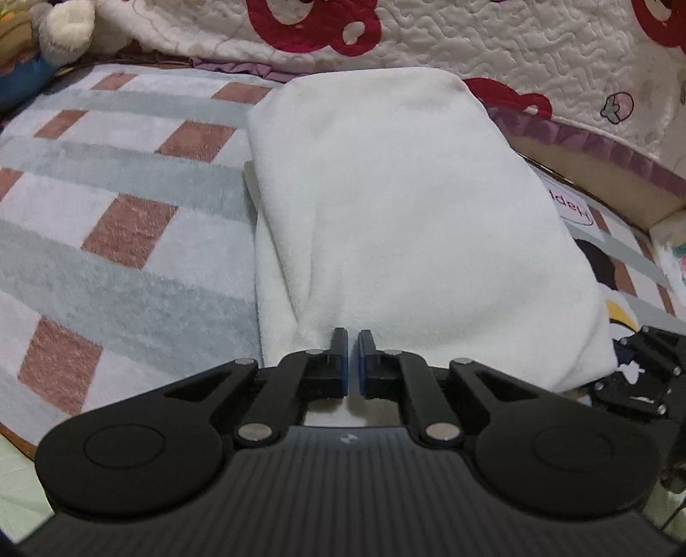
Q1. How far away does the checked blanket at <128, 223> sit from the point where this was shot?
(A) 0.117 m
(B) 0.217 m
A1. B

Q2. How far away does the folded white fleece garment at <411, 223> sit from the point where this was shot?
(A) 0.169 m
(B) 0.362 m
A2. A

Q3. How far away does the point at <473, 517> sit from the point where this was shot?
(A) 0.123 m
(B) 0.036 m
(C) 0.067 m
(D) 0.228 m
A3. B

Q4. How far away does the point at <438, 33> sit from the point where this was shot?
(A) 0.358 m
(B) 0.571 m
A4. A

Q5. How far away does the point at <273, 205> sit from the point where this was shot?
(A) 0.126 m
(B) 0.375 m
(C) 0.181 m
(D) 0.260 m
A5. C

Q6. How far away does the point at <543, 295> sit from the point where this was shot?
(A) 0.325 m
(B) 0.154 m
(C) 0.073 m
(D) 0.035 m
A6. B

